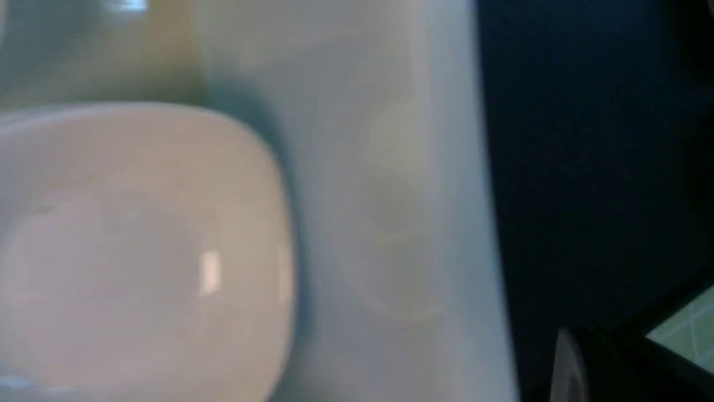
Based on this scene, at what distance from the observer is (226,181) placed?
0.702 feet

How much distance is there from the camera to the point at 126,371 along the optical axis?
0.708 feet

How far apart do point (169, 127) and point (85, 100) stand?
47 mm

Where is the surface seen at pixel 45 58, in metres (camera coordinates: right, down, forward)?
(-0.107, -0.049, 0.212)

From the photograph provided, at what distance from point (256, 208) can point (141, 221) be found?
39 mm

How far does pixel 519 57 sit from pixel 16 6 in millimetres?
239

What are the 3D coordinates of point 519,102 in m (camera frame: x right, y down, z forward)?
(0.092, -0.056, 0.333)

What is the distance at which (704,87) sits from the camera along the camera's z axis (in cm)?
41.6

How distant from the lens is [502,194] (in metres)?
0.333

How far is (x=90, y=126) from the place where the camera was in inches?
7.36

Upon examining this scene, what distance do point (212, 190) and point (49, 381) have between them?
0.274 ft

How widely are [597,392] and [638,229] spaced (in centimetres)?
34.4

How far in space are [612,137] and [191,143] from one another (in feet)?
0.915

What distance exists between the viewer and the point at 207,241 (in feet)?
0.733

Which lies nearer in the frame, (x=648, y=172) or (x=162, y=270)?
(x=162, y=270)

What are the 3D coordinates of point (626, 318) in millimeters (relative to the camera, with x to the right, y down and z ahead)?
(185, 81, 400)

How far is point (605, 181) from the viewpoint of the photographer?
0.375 m

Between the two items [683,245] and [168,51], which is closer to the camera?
[168,51]

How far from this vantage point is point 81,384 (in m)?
0.209

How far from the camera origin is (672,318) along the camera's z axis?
432 mm
